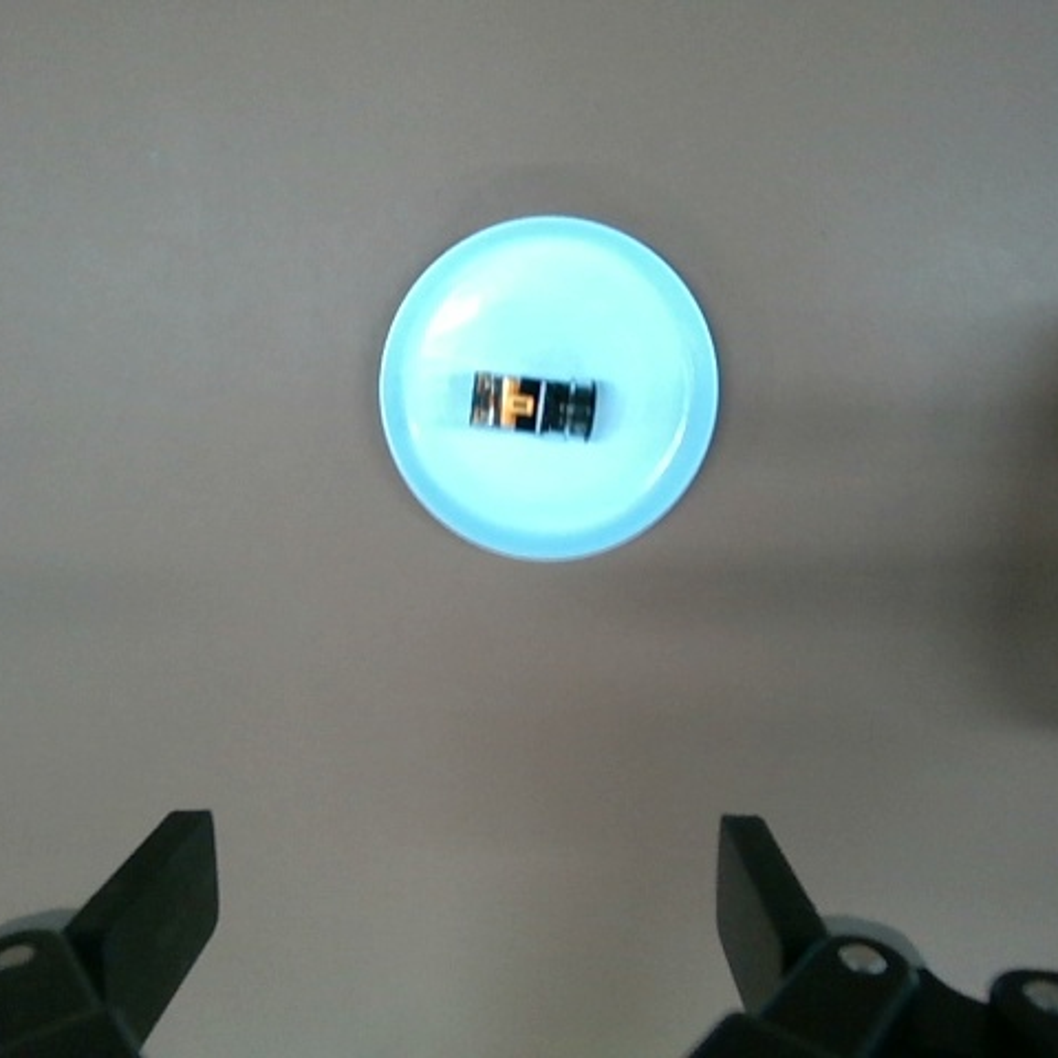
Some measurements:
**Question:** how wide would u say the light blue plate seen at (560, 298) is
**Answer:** about 18.5 cm

